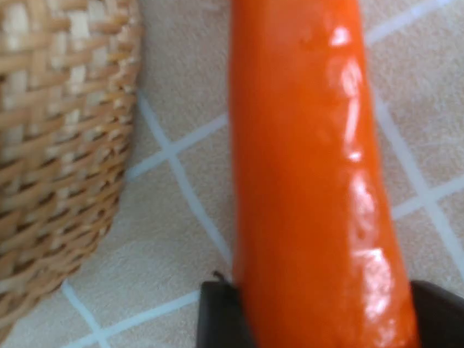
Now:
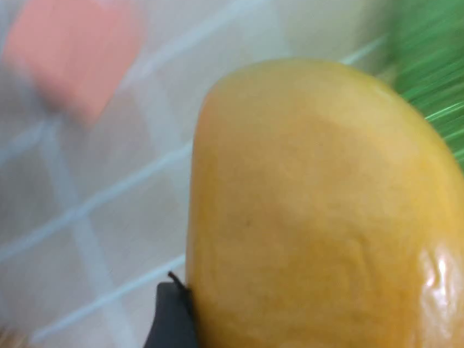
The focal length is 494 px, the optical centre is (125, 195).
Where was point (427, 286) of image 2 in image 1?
moved
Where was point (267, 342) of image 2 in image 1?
moved
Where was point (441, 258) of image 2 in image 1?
moved
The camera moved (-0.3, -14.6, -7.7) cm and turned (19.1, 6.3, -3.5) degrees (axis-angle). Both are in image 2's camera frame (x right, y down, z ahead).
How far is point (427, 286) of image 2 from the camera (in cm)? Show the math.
Match in image 1: it moved, so can't triangulate
Estimated depth ≈ 7.7 cm
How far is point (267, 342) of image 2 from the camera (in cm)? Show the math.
Match in image 1: it moved, so can't triangulate
Estimated depth ≈ 8.5 cm
